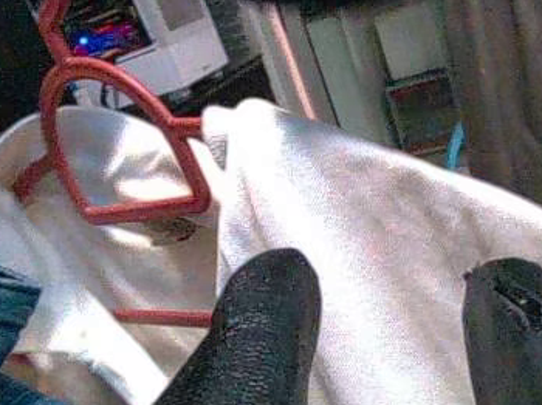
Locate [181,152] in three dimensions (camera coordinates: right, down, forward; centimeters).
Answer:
(-3.7, -2.1, 27.2)

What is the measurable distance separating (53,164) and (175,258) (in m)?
0.071

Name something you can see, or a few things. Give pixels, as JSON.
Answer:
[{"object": "shirt", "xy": [384, 271]}]

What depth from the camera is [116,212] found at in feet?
0.987

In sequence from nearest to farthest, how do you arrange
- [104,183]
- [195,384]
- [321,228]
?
[195,384]
[321,228]
[104,183]

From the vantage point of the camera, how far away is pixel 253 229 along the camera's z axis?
0.233 m

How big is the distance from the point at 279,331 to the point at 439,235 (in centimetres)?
14.1

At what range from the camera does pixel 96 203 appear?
0.311 meters

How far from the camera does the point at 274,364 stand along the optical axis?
6.8 centimetres

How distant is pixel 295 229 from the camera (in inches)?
8.63

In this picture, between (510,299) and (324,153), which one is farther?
(324,153)

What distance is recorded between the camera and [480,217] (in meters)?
0.195

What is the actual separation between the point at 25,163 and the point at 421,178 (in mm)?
200

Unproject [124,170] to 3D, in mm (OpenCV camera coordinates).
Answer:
(-67, -15, 305)

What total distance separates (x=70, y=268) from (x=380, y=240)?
167 mm

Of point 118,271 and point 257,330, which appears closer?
point 257,330

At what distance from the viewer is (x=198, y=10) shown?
53.92 inches

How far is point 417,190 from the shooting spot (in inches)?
8.13
